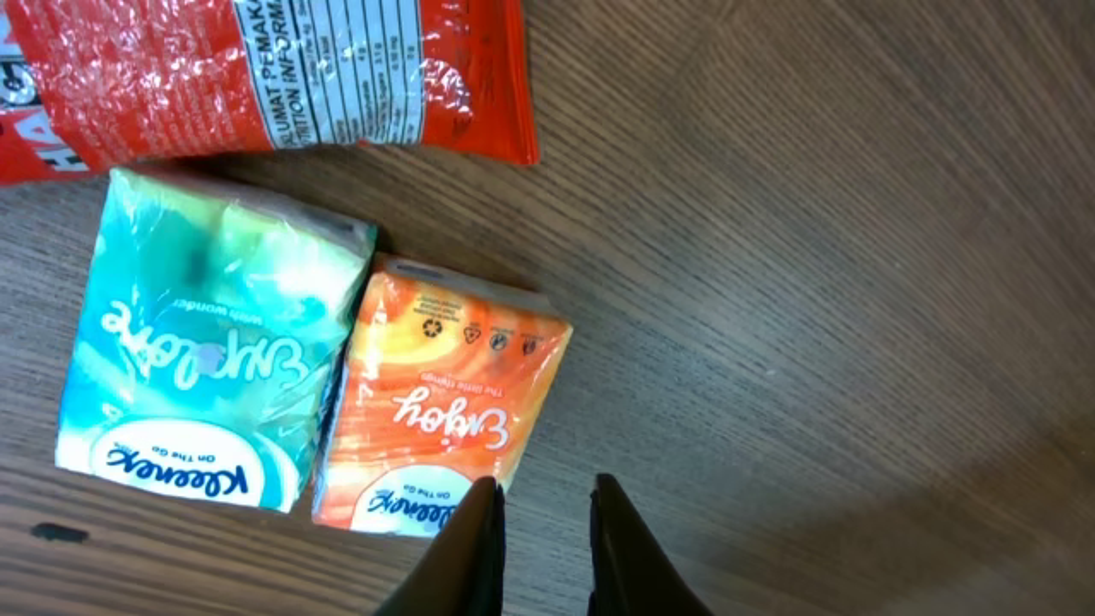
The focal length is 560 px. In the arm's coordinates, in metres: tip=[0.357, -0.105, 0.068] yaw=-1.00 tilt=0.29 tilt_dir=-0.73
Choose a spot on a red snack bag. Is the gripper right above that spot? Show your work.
Red snack bag: pixel (142, 77)
Spot straight below the gripper: (488, 366)
Offset right in the image: about -0.061 m
Offset up in the image: about 0.069 m
Image right, in the arm's axes = (cos(yaw), sin(yaw)) = (cos(-1.00), sin(-1.00)) = (0.540, -0.841)
Image up, in the arm's axes = (-sin(yaw), cos(yaw)) = (0.841, 0.540)
Move = offset right * image right + offset up * image up = -0.061 * (0.540, -0.841) + 0.069 * (0.841, 0.540) = (0.025, 0.089) m
New position = tip + move = (0.357, -0.105) + (0.025, 0.089) = (0.382, -0.016) m
Distance to move = sqrt(0.025^2 + 0.089^2) = 0.092 m
Lined up (within 0.02 m)? 0.092 >= 0.02, so no
